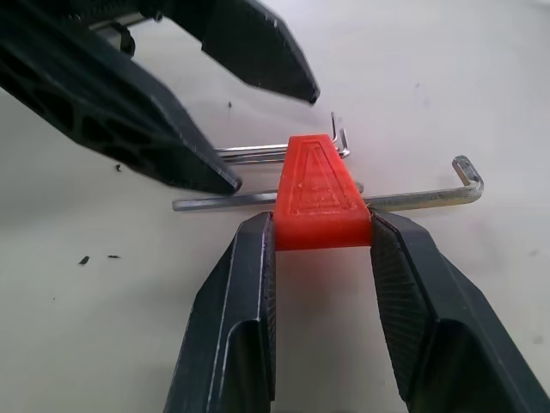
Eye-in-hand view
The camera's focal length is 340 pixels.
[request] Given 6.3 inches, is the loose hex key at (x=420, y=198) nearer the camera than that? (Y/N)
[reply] Y
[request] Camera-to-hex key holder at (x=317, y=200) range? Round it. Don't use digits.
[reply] Four inches
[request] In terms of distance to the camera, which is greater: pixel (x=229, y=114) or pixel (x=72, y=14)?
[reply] Pixel (x=229, y=114)
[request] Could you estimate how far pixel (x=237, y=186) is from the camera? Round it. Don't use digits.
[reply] Three inches
